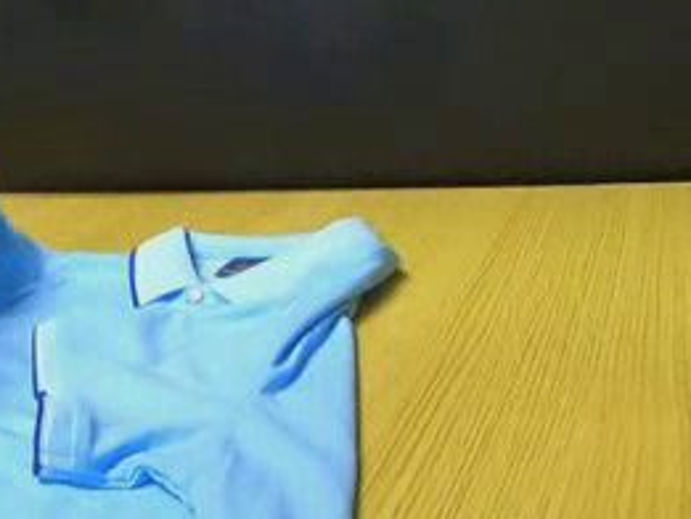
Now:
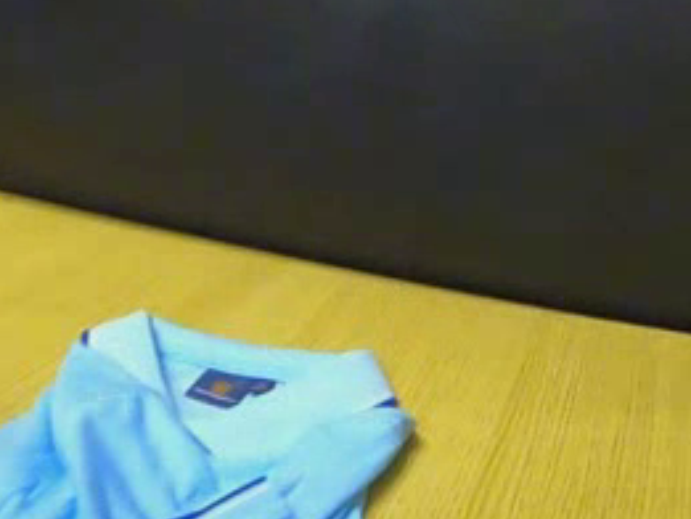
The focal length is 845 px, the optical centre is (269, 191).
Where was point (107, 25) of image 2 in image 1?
[112, 18]
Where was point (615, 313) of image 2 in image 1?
[590, 180]
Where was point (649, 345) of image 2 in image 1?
[620, 194]
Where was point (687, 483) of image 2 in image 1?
[650, 274]
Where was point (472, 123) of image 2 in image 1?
[423, 37]
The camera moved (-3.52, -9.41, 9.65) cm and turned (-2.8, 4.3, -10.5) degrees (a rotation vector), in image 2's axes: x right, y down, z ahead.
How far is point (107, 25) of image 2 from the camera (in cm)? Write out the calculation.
Match in image 1: (112, 18)
Lens distortion: too large to triangulate
Depth ≈ 59.1 cm
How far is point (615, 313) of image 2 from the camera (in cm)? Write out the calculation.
Match in image 1: (590, 180)
Lens distortion: too large to triangulate
Depth ≈ 53.6 cm
